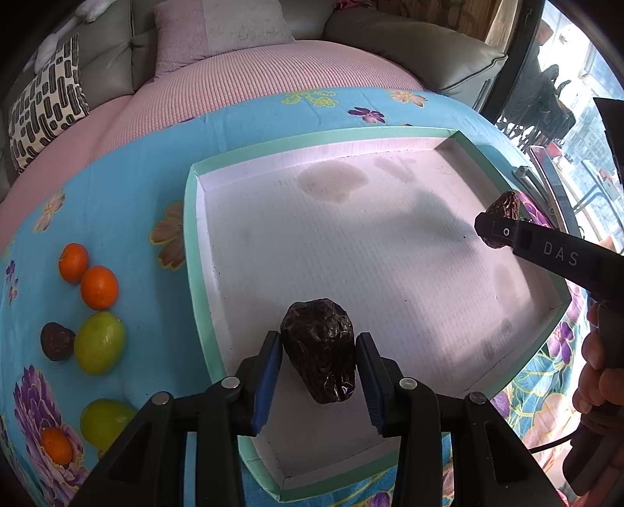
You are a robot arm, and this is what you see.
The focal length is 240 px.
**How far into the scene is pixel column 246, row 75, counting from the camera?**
305 mm

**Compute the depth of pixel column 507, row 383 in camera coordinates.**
102 mm

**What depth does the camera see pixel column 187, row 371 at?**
126 mm

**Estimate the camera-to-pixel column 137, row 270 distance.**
154 mm

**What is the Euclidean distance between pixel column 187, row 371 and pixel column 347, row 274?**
122 mm

